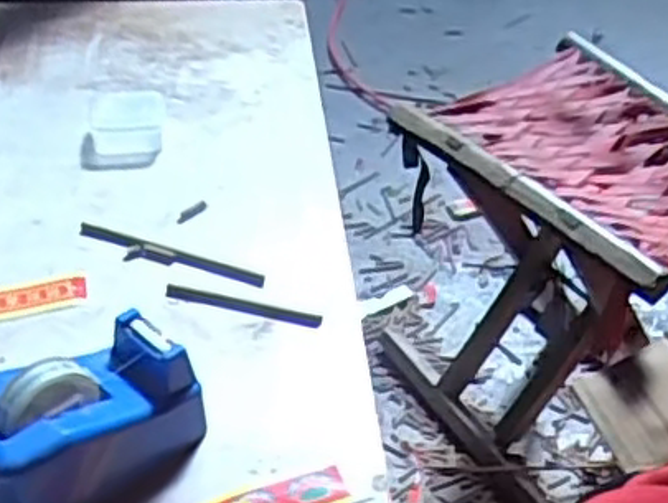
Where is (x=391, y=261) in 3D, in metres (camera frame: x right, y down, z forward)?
(0.071, 0.012, 1.207)

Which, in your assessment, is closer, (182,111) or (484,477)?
(182,111)

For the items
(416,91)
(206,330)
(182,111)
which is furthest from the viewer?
(416,91)

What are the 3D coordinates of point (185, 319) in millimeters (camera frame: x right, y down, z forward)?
(-76, 35, 502)

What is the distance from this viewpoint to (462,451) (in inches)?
38.69

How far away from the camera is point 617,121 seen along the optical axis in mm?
897

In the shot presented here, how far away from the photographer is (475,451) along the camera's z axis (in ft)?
3.21

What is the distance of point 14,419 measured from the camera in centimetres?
39.0

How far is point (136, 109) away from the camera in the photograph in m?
0.65

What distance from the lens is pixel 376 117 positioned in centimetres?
144.7

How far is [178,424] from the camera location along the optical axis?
424mm

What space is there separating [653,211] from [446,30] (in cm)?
89.4

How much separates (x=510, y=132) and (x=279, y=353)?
1.536 ft

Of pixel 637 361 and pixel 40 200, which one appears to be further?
pixel 637 361

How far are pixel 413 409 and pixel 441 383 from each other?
0.136 feet

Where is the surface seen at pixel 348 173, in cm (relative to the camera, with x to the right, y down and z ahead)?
(2.0, -10.4, 134.3)

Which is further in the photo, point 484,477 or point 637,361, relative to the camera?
point 484,477

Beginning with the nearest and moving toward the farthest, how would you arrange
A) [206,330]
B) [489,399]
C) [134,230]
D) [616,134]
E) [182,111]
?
[206,330]
[134,230]
[182,111]
[616,134]
[489,399]

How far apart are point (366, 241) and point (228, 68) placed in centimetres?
55.6

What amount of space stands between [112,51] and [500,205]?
354 millimetres

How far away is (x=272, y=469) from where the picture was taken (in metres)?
0.43

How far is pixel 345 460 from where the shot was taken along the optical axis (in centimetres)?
43.8

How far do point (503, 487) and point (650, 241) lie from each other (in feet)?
0.94
